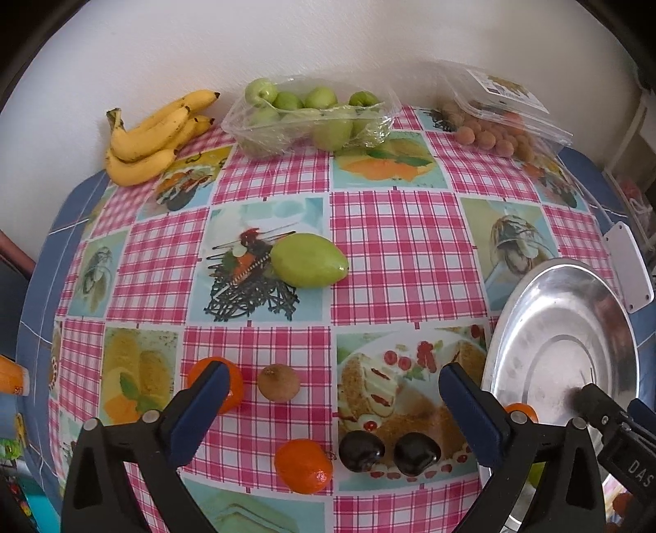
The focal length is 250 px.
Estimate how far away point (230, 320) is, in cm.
18.6
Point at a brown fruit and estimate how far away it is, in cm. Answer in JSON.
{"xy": [279, 383], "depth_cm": 14.4}
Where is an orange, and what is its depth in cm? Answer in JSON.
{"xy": [301, 463], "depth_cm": 11.7}
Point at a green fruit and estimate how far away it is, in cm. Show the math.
Location: (304, 260)
Edges: (271, 260), (347, 260)
Size in pixels = 347 - 271 = 76 px
Physical size ≈ 5.2 cm
Depth = focal length × physical size / size in pixels = 250 × 5.2 / 76 = 17.1 cm
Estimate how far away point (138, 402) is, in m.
0.16
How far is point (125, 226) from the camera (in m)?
0.24
